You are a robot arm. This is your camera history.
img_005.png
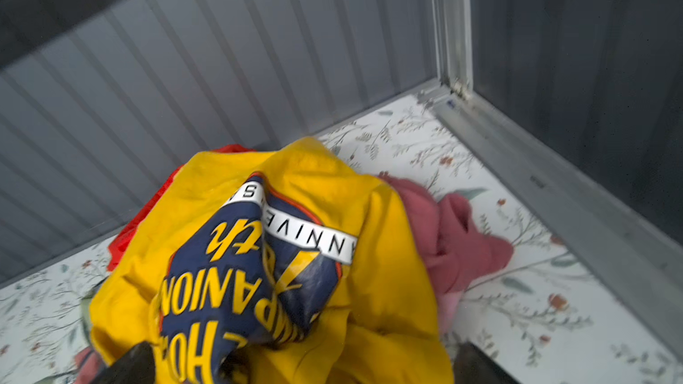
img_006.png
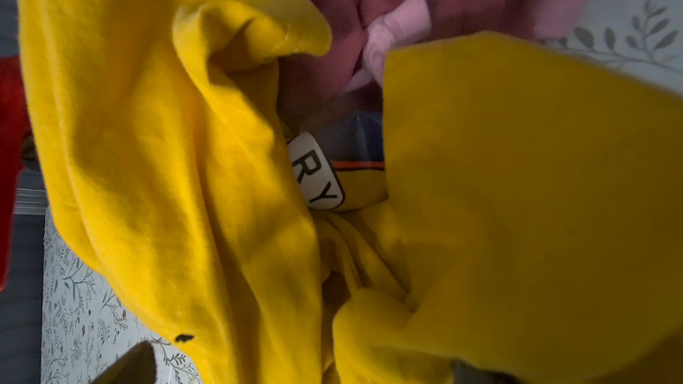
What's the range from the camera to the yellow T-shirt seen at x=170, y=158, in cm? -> From where the picture was taken, the yellow T-shirt seen at x=170, y=158 is about 11.7 cm away.
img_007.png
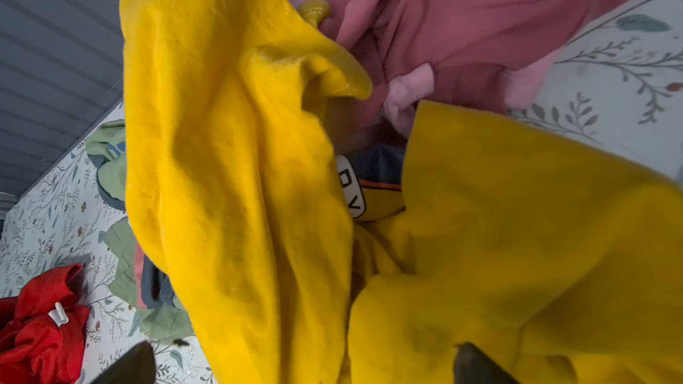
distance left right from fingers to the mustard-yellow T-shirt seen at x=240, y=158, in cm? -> With respect to the gripper tips, the lateral displacement of the mustard-yellow T-shirt seen at x=240, y=158 is 3.0 cm left.
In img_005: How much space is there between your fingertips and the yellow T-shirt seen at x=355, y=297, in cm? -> The Euclidean distance from the gripper fingertips to the yellow T-shirt seen at x=355, y=297 is 14.0 cm.
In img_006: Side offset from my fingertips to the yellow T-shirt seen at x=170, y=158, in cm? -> The arm's lateral step to align the jaws with the yellow T-shirt seen at x=170, y=158 is 5.1 cm left.
